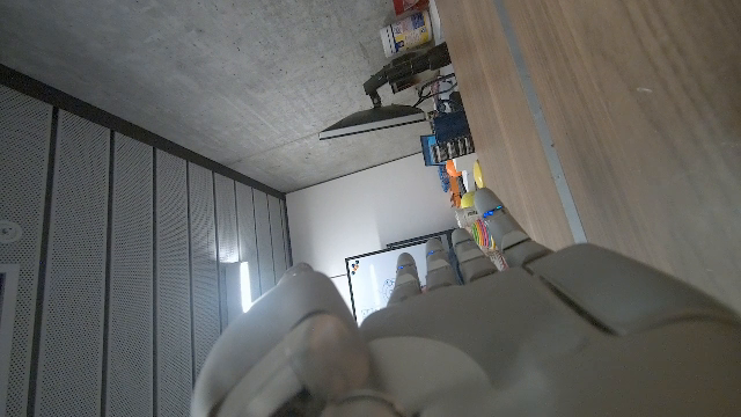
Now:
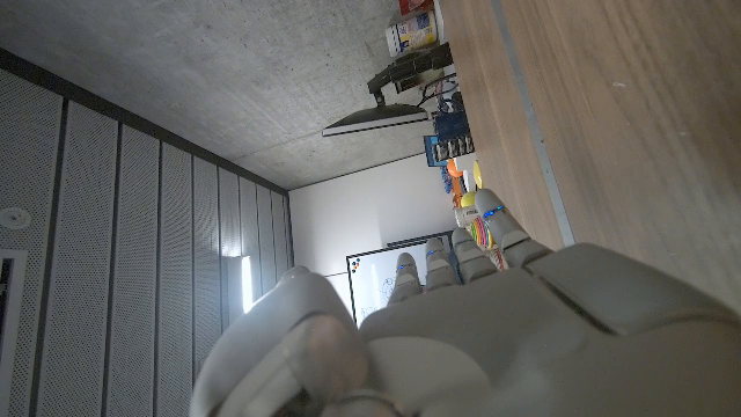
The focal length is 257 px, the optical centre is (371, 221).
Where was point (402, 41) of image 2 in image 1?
[397, 41]
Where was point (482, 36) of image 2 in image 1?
[483, 36]
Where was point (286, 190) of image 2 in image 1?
[283, 193]
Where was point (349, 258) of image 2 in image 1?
[347, 260]
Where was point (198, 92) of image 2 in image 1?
[191, 97]
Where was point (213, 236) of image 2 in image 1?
[210, 239]
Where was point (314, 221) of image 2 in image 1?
[312, 224]
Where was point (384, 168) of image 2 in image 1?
[381, 168]
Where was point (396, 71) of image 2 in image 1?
[393, 72]
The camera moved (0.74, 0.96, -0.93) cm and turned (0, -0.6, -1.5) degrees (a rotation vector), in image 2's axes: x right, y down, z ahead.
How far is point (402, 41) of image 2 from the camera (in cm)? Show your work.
Same point in image 1: (397, 41)
Lens distortion: small, but non-square pixels can throw off triangulation
Estimated depth ≈ 110.9 cm
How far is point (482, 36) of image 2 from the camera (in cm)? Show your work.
Same point in image 1: (483, 36)
Lens distortion: small, but non-square pixels can throw off triangulation
Estimated depth ≈ 33.0 cm
